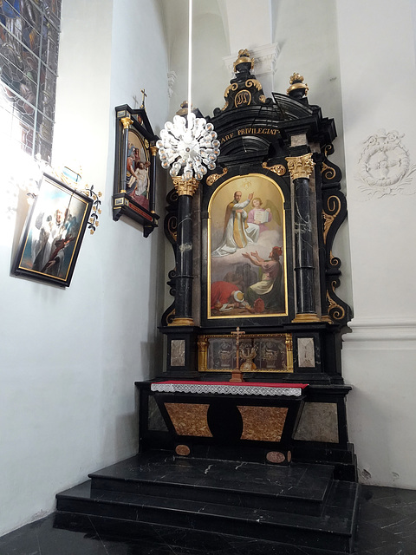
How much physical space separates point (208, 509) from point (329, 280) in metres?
3.05

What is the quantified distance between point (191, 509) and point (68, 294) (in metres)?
2.18

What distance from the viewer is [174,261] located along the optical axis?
6598 millimetres

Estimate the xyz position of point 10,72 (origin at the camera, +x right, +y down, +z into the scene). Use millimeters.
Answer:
(-1836, -1909, 4430)

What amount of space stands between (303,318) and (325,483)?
186 cm

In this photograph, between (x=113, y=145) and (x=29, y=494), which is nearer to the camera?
(x=29, y=494)

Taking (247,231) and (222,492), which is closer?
(222,492)

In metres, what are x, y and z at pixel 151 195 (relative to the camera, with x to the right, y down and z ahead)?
(-0.72, -1.04, 6.06)

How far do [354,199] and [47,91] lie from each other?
3597mm

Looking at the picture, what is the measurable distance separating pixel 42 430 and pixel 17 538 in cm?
82

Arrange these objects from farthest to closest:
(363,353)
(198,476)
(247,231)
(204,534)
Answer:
(247,231), (363,353), (198,476), (204,534)

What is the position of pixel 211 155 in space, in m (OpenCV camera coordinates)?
(0.03, -0.98, 3.84)

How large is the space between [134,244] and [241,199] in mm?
1518

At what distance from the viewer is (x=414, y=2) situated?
5668mm

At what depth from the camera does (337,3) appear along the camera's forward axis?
595 centimetres

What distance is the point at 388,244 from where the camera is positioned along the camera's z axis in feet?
17.1

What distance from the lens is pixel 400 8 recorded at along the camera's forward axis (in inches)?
222

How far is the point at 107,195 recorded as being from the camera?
5.20 m

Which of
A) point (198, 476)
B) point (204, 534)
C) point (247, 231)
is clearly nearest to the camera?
point (204, 534)

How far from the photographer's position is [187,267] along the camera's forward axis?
19.7 feet

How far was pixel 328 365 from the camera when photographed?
5.40m

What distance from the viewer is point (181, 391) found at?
4902 millimetres
